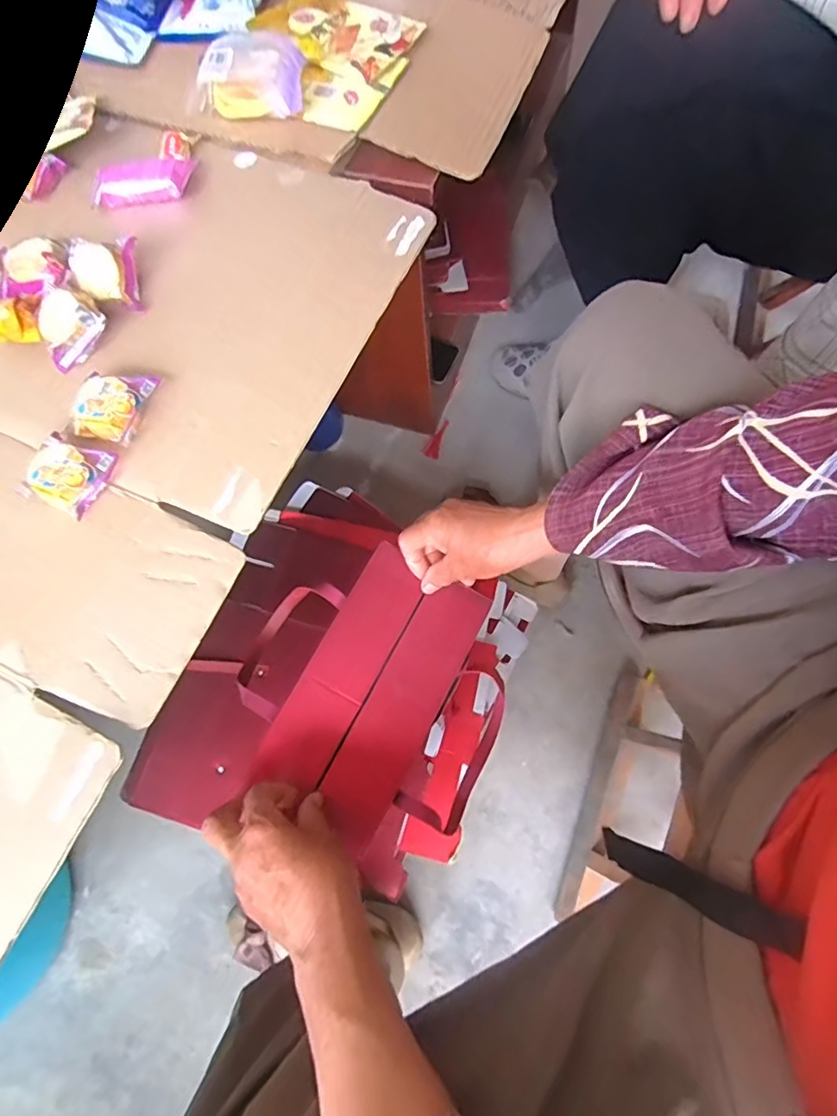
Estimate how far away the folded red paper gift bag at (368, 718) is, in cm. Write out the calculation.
Opposite edges: (477, 591), (336, 829)
Actual span ≈ 24.7 cm
Apparent span = √((477 − 336)² + (829 − 591)²) = 277 px
Focal length ≈ 540 px
Distance = focal length × actual span / apparent span = 540 × 24.7 / 277 = 48.2 cm
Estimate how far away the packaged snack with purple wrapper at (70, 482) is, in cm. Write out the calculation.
Opposite edges: (35, 453), (105, 490)
Actual span ≈ 5.5 cm
Apparent span = √((105 − 35)² + (490 − 453)²) = 79 px
Distance = focal length × actual span / apparent span = 540 × 5.5 / 79 = 37.6 cm
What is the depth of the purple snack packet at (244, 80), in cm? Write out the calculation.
Opposite edges: (196, 74), (303, 74)
Actual span ≈ 9.7 cm
Apparent span = 303 − 196 = 107 px
Distance = focal length × actual span / apparent span = 540 × 9.7 / 107 = 49.0 cm
